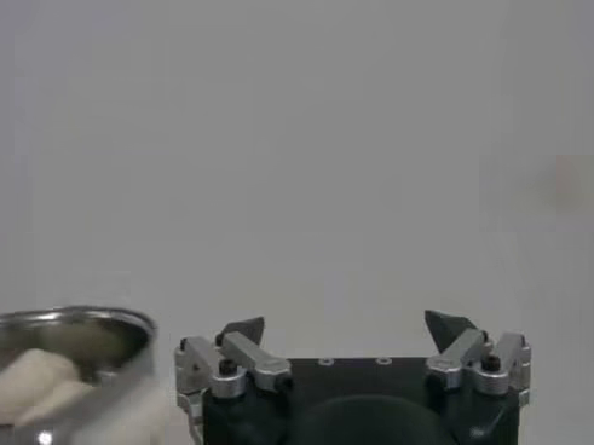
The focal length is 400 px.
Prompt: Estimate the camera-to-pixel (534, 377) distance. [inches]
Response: 19.8 inches

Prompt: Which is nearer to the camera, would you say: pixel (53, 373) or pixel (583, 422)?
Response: pixel (53, 373)

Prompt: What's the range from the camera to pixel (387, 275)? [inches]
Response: 21.6 inches

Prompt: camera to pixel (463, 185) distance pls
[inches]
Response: 19.8 inches

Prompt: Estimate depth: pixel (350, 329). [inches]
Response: 22.6 inches

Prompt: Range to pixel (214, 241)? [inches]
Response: 24.8 inches

